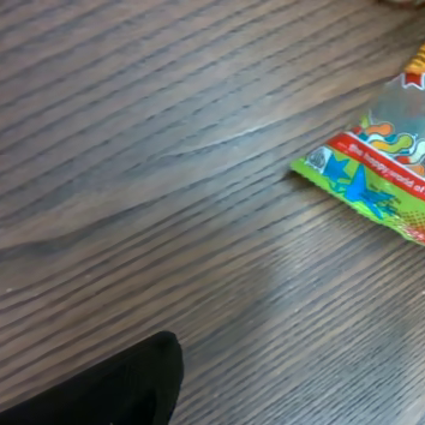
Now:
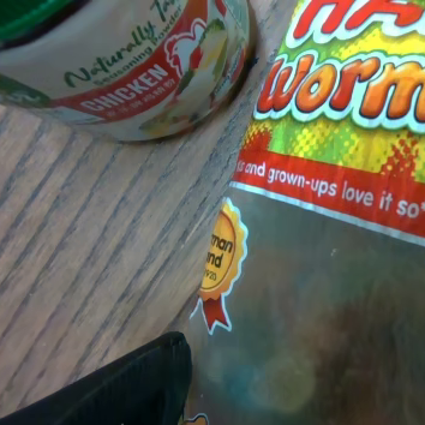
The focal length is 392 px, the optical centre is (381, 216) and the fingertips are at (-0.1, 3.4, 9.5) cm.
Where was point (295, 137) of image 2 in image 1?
out of view
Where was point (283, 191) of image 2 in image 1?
out of view
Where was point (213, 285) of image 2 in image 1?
[418, 68]
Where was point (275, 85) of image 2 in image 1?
out of view
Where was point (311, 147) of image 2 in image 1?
out of view
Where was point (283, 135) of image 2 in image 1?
out of view
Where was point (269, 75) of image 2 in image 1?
out of view
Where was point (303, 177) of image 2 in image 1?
out of view
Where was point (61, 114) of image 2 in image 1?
out of view
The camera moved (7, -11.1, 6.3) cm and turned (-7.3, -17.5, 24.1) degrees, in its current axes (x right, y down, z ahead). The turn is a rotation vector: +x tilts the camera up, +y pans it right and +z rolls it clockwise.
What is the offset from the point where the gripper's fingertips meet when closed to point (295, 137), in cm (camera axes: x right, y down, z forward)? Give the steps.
In image 1: out of view, so can't triangulate
Depth by eye ≈ 8.0 cm
Right of the camera = (x − centre x) × depth / focal length = (295 − 381) × 8.0 / 392 = -1.8 cm
Down from the camera = (y − centre y) × depth / focal length = (137 − 216) × 8.0 / 392 = -1.6 cm
From the fingertips = (right, down, depth) − fingertips = (-1.8, -1.6, 8.0) − (-0.1, 3.4, 9.5) = (-1.7, -5.0, -1.5) cm
Between the fingers? no
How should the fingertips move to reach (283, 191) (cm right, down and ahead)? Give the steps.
In image 1: out of view, so can't triangulate
Depth by eye ≈ 7.9 cm
Right of the camera = (x − centre x) × depth / focal length = (283 − 381) × 7.9 / 392 = -2.0 cm
Down from the camera = (y − centre y) × depth / focal length = (191 − 216) × 7.9 / 392 = -0.5 cm
From the fingertips = (right, down, depth) − fingertips = (-2.0, -0.5, 7.9) − (-0.1, 3.4, 9.5) = (-1.9, -3.9, -1.6) cm
Between the fingers? no
